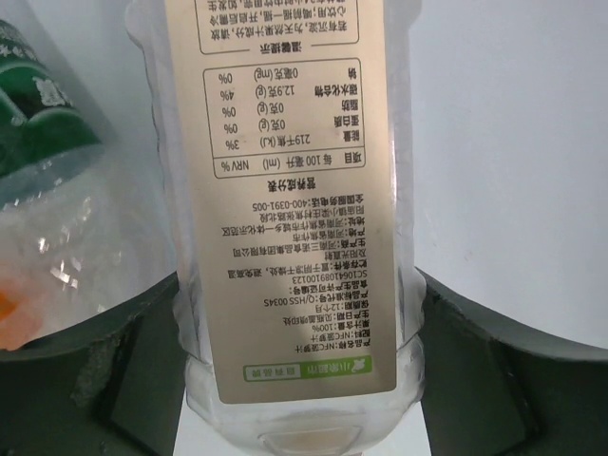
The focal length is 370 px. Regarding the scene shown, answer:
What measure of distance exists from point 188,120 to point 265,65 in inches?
1.01

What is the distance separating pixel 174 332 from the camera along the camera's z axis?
0.119 metres

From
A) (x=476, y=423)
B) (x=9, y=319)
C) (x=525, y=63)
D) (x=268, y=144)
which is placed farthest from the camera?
(x=525, y=63)

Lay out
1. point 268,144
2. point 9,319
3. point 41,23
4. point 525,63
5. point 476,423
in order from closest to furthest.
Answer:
point 476,423 → point 268,144 → point 9,319 → point 41,23 → point 525,63

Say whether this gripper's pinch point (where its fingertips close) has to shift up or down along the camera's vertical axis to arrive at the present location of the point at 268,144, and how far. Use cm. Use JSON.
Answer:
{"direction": "up", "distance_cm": 4.2}

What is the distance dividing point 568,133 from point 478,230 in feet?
0.240

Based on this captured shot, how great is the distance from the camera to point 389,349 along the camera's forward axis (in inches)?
4.45

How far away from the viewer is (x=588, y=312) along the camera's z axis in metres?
0.225

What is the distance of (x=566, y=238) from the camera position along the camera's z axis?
8.48 inches

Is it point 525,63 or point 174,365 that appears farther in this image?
point 525,63

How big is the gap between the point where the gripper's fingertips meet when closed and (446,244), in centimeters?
9.9

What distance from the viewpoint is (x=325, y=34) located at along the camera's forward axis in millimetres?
97

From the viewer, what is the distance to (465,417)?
3.46 inches

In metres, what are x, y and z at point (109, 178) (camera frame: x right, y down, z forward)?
(-0.084, -0.023, 0.157)

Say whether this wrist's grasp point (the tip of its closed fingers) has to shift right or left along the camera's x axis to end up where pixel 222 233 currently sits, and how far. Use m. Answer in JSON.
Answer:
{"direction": "left", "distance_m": 0.023}

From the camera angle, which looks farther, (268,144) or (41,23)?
(41,23)

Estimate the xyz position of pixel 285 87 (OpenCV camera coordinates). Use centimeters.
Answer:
(-0.6, -3.9, 10.1)

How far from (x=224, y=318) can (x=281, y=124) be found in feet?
0.195

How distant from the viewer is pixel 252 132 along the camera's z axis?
0.103 m

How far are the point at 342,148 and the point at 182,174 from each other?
0.046m

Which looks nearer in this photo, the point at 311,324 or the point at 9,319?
the point at 311,324

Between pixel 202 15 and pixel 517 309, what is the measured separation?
0.726 ft

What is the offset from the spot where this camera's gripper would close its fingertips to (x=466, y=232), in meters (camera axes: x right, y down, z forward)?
(0.091, -0.017, 0.058)

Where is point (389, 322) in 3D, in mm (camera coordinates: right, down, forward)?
(25, 27, 111)

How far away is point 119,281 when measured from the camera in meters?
0.172

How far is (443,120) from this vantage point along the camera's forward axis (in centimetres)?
19.6

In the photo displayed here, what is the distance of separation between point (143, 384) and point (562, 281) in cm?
23.1
